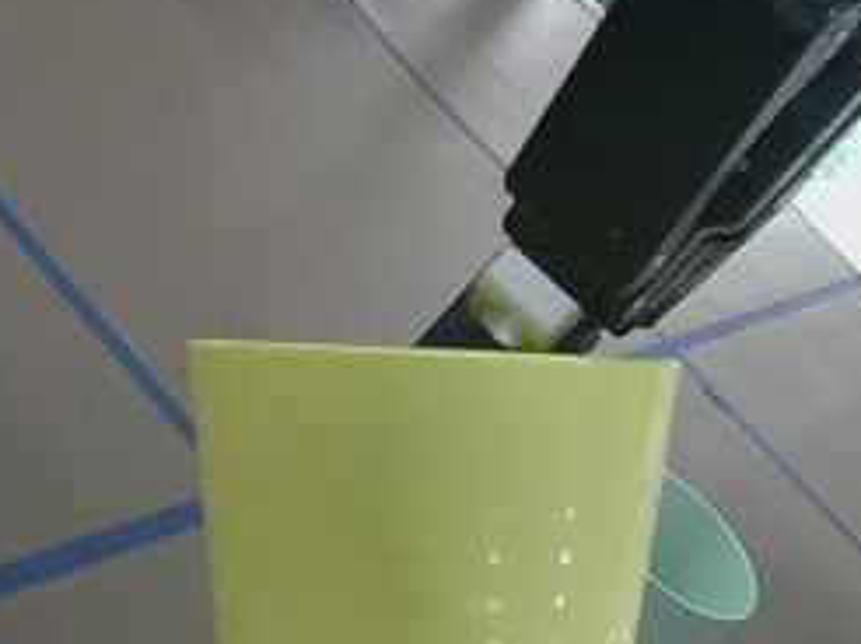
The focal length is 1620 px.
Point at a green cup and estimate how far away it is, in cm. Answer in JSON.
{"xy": [425, 516], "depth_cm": 23.3}
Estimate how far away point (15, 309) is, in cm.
57.3
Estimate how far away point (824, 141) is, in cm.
28.5
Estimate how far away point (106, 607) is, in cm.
50.2
